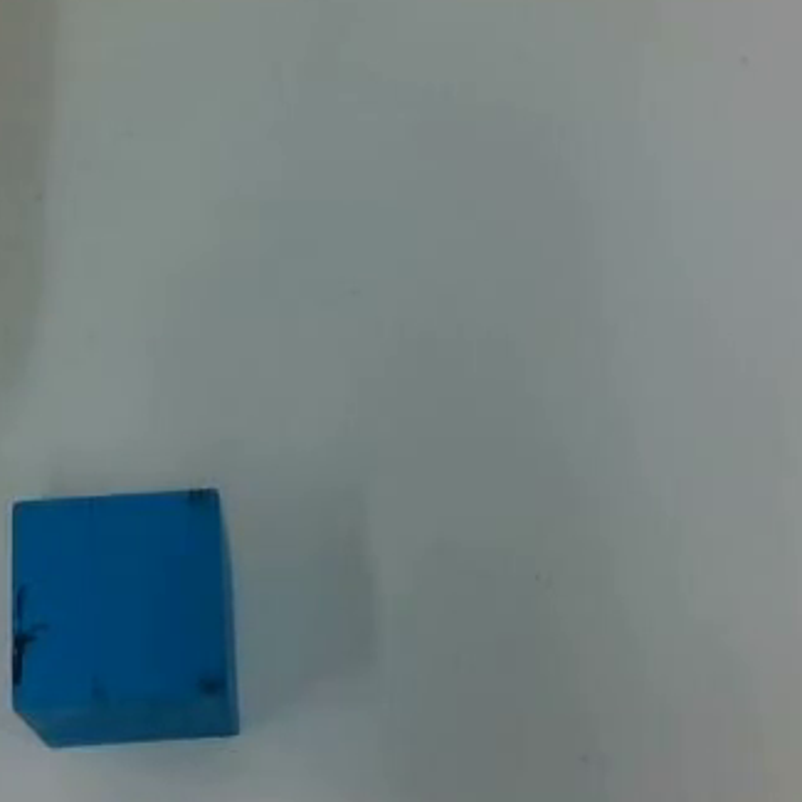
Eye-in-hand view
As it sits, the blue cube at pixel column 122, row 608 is 1.9 inches tall.
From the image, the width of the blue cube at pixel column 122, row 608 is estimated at 2.0 inches.
